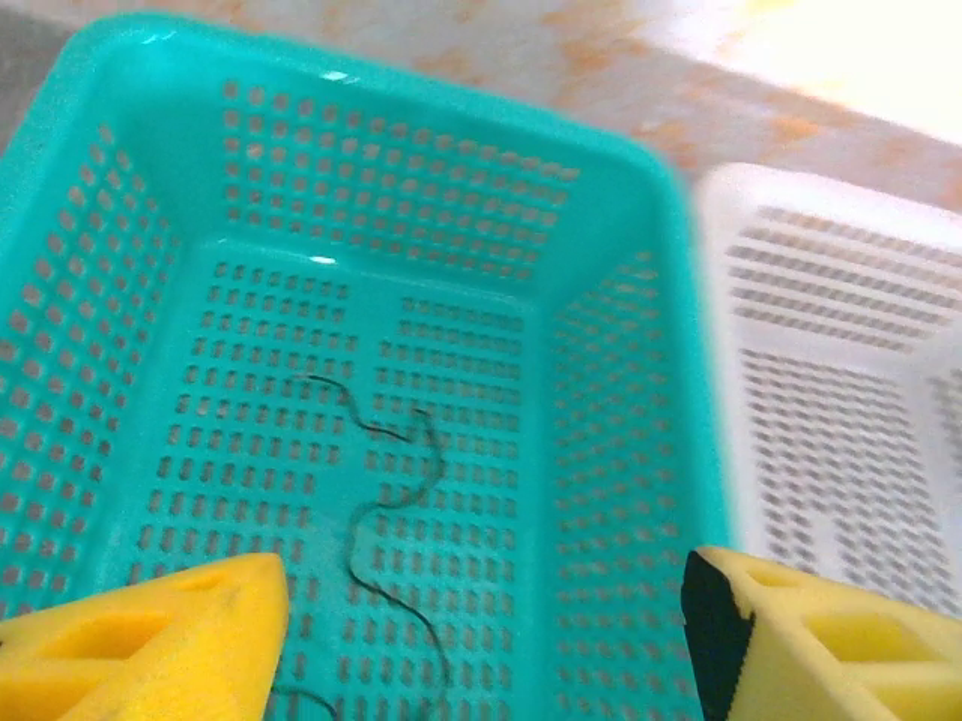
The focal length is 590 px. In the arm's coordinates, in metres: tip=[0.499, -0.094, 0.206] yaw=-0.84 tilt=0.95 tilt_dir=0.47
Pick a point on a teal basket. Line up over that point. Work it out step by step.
Teal basket: pixel (242, 214)
Going straight down, the gripper lands at: (344, 626)
Gap right in the image ≈ -0.071 m
Gap up in the image ≈ 0.193 m
Image right, in the arm's axes = (cos(yaw), sin(yaw)) = (cos(-0.84), sin(-0.84)) = (0.667, -0.745)
Image up, in the arm's axes = (-sin(yaw), cos(yaw)) = (0.745, 0.667)
Move = gap right * image right + gap up * image up = -0.071 * (0.667, -0.745) + 0.193 * (0.745, 0.667) = (0.096, 0.182) m
New position = tip + move = (0.499, -0.094) + (0.096, 0.182) = (0.595, 0.088) m
Distance to move = sqrt(0.096^2 + 0.182^2) = 0.206 m
Lined up already (within 0.02 m)? 0.206 >= 0.02, so no
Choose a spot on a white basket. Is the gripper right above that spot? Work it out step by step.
White basket: pixel (833, 277)
Going straight down, the gripper lands at: (344, 626)
Gap right in the image ≈ 0.263 m
Gap up in the image ≈ 0.189 m
Image right, in the arm's axes = (cos(yaw), sin(yaw)) = (cos(-0.84), sin(-0.84)) = (0.667, -0.745)
Image up, in the arm's axes = (-sin(yaw), cos(yaw)) = (0.745, 0.667)
Move = gap right * image right + gap up * image up = 0.263 * (0.667, -0.745) + 0.189 * (0.745, 0.667) = (0.316, -0.070) m
New position = tip + move = (0.499, -0.094) + (0.316, -0.070) = (0.815, -0.164) m
Distance to move = sqrt(0.316^2 + (-0.070)^2) = 0.324 m
Lined up (within 0.02 m)? 0.324 >= 0.02, so no
